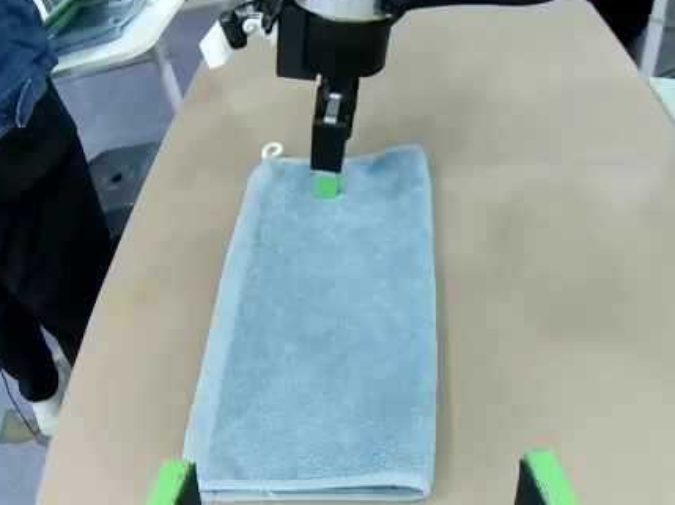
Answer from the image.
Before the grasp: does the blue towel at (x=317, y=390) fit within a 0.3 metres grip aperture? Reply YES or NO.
YES
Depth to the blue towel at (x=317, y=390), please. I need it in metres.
The distance between the lens and the blue towel at (x=317, y=390) is 0.409 metres.
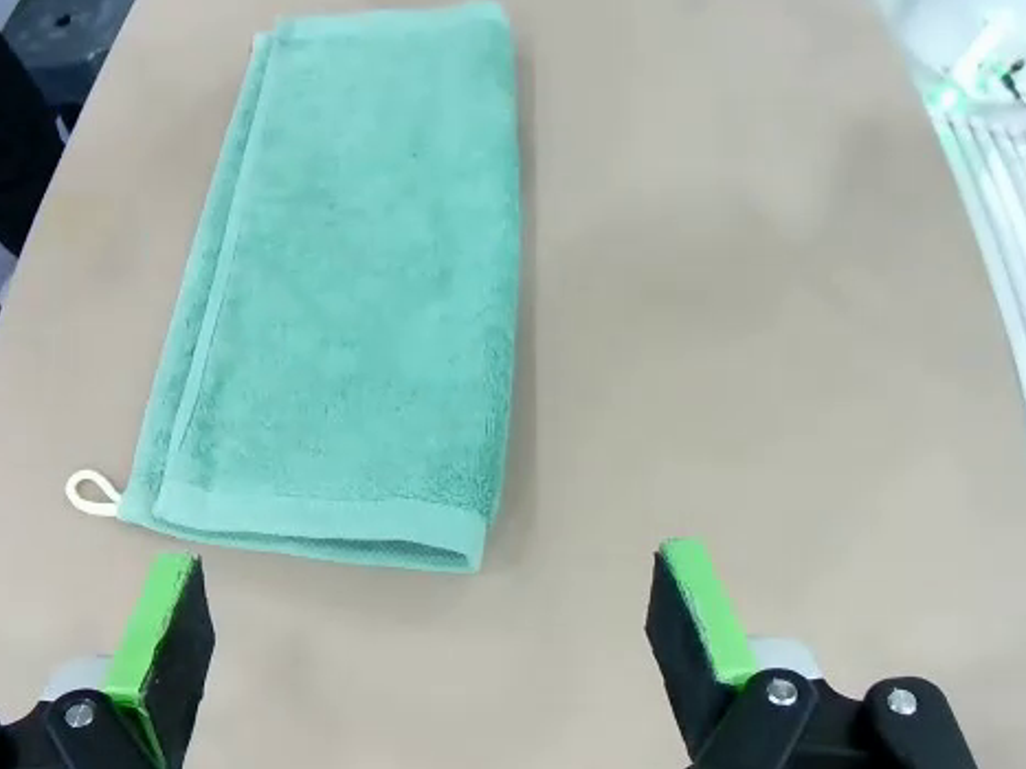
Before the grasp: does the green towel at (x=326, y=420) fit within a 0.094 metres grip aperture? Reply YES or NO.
NO
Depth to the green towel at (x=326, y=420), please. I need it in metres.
The distance between the lens and the green towel at (x=326, y=420) is 0.372 metres.
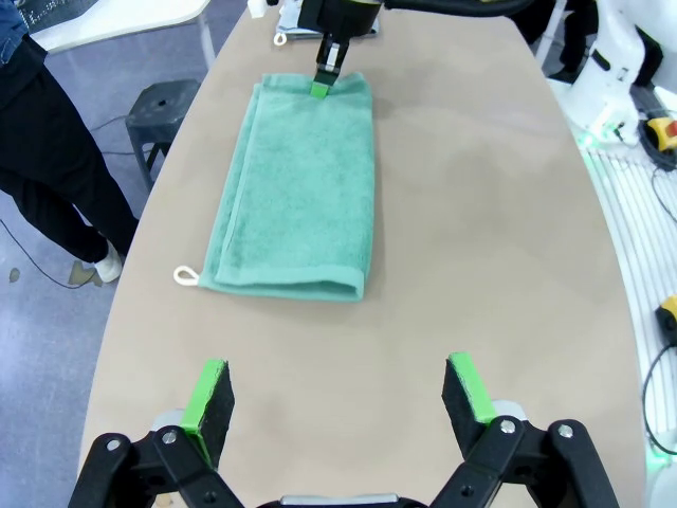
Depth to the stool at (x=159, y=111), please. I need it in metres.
The distance between the lens and the stool at (x=159, y=111) is 1.215 metres.
